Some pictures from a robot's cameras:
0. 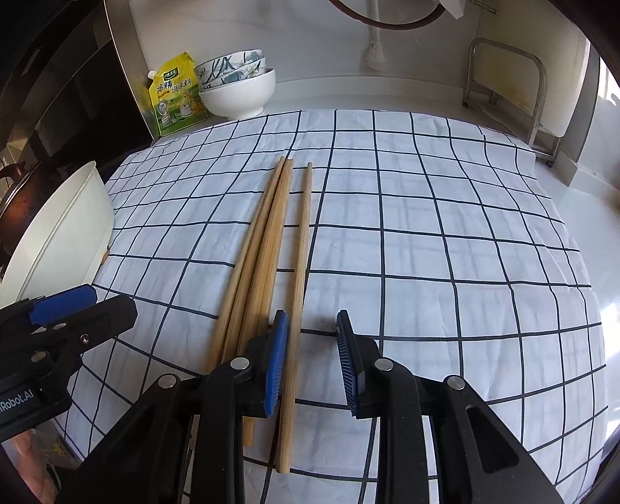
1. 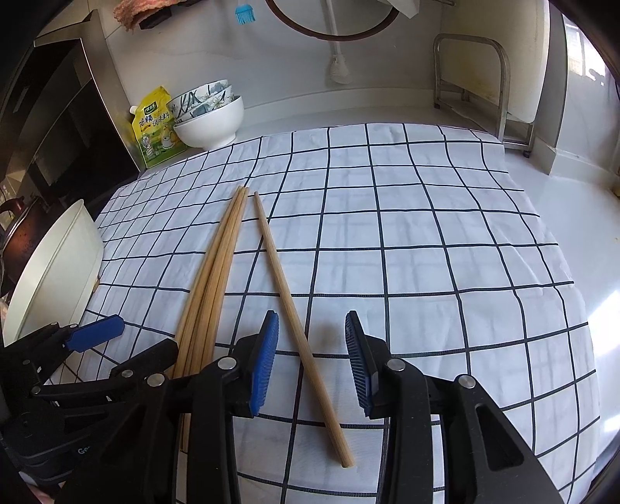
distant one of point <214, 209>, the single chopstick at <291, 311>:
Point <214, 209>.
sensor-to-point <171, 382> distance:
0.066 m.
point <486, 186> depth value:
0.185 m.
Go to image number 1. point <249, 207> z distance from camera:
0.223 m.
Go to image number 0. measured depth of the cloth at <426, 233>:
0.157 m.
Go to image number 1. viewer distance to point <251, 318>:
0.149 m.
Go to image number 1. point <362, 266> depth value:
0.158 m.
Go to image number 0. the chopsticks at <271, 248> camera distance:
0.160 m.
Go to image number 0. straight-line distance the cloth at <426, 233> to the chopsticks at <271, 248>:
0.110 m.
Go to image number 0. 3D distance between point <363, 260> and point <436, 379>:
0.085 m.
